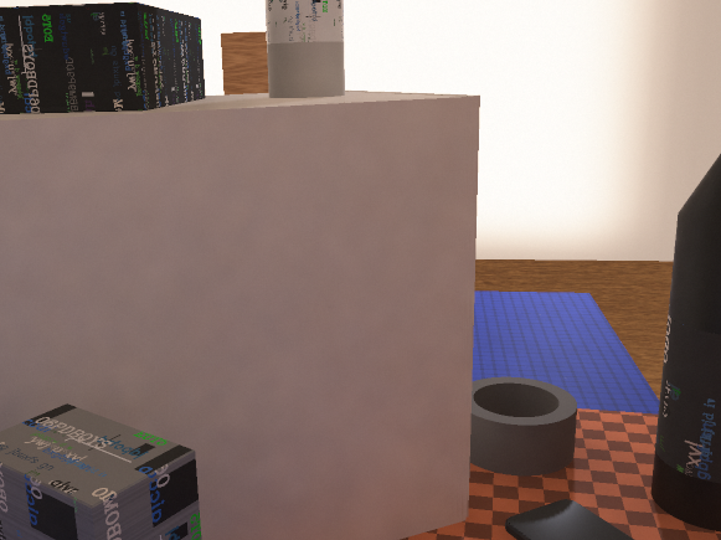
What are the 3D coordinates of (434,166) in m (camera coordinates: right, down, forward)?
(0.050, -0.069, 0.535)

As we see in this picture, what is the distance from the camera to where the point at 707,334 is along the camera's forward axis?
1.905ft

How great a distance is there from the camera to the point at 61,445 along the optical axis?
0.380 metres

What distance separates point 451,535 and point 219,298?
0.879 feet

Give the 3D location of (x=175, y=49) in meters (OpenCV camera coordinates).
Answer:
(-0.128, -0.152, 0.535)

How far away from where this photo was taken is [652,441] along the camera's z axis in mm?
751

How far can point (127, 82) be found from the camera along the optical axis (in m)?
0.461

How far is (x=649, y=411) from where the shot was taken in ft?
2.673

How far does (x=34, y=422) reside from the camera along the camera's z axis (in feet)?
1.327

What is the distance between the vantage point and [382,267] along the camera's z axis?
53.4cm

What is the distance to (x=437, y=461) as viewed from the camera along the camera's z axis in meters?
0.594
